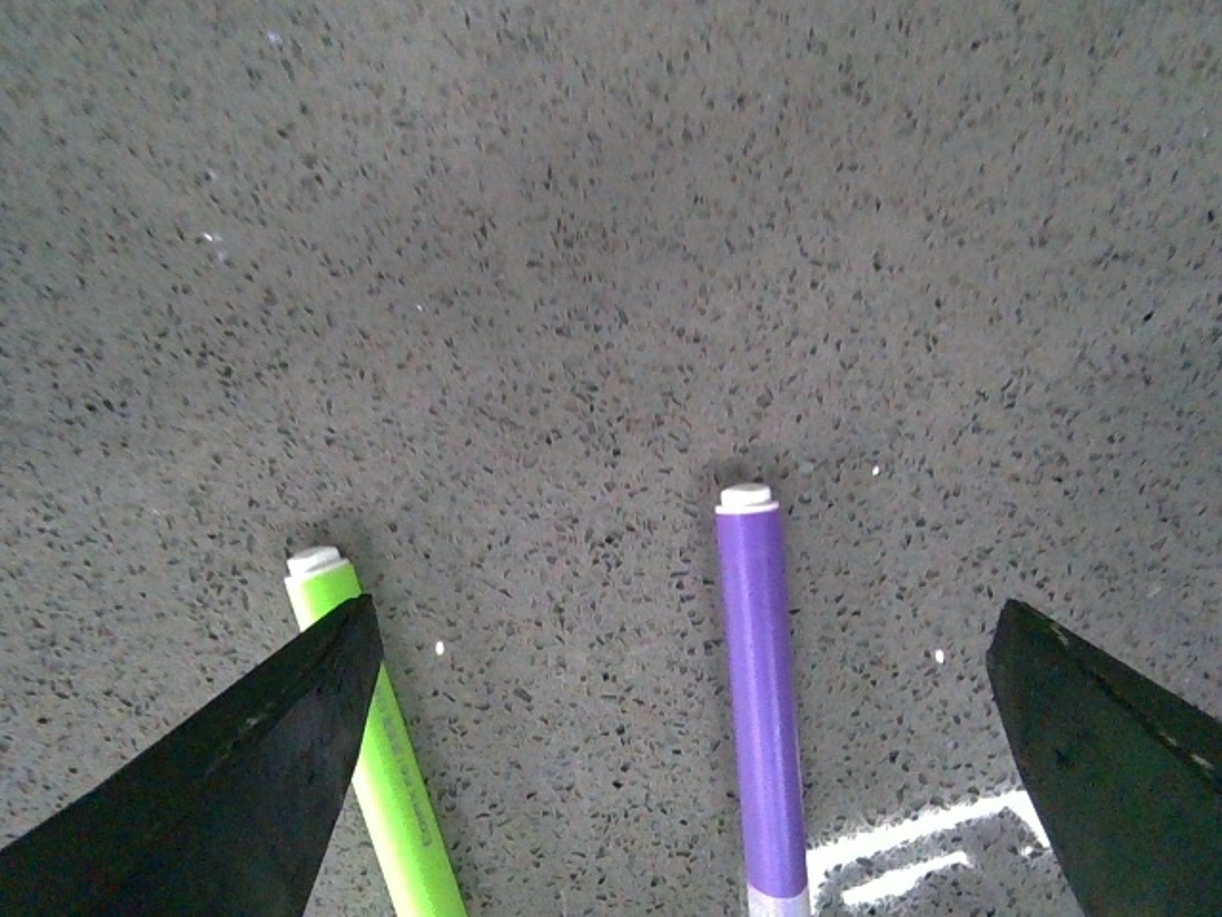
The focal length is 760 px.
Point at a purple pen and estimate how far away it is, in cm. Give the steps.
Location: (749, 514)
Edges: (732, 703), (792, 698)
Size in the image = √((792 − 732)² + (703 − 698)²) = 60 px
Actual size ≈ 1.4 cm
Depth = focal length × actual size / size in the image = 760 × 1.4 / 60 = 17.7 cm
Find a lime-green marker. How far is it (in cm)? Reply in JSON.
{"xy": [319, 581], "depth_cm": 17.1}
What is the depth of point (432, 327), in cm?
18.5
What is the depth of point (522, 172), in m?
0.186
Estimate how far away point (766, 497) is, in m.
0.179
